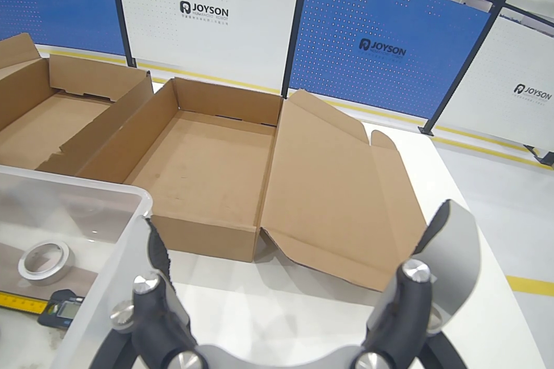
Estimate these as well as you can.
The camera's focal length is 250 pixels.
Along its longest axis, how long is the box at (228, 164), in millimetres? No need to be exact.
484
